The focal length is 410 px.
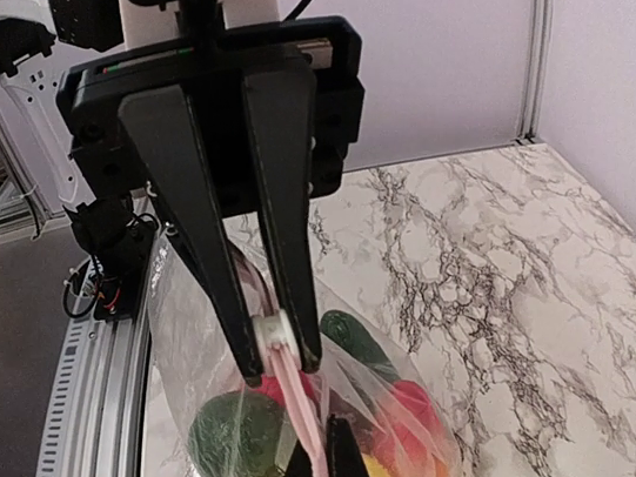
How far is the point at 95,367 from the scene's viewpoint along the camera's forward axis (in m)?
0.443

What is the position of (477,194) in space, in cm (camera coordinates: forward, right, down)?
(60.2, 25.1, -6.9)

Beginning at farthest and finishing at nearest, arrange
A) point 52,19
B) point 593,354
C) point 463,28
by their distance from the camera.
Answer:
point 463,28, point 593,354, point 52,19

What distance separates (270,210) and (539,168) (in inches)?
26.75

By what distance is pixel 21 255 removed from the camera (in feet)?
2.094

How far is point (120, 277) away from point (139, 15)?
1.663ft

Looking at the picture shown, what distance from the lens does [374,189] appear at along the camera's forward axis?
25.17 inches

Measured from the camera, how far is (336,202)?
62.9 centimetres

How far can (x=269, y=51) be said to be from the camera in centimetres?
11.0

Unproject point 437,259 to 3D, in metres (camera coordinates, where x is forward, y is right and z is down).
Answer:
(0.514, 0.156, 0.027)

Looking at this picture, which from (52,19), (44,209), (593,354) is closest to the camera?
(52,19)

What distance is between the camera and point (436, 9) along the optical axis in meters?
0.586

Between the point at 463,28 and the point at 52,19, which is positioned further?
the point at 463,28

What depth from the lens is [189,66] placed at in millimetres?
104

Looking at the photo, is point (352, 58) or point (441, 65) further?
point (441, 65)

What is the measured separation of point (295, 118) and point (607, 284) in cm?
51.8

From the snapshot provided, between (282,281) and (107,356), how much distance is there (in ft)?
1.525

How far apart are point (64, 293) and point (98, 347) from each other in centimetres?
14.9

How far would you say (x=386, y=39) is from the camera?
24.02 inches

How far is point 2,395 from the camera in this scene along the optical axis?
0.411 m

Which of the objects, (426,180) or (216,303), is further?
(426,180)

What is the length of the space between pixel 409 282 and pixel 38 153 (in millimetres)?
690

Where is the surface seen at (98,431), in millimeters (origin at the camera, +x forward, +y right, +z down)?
(376, -247, 219)
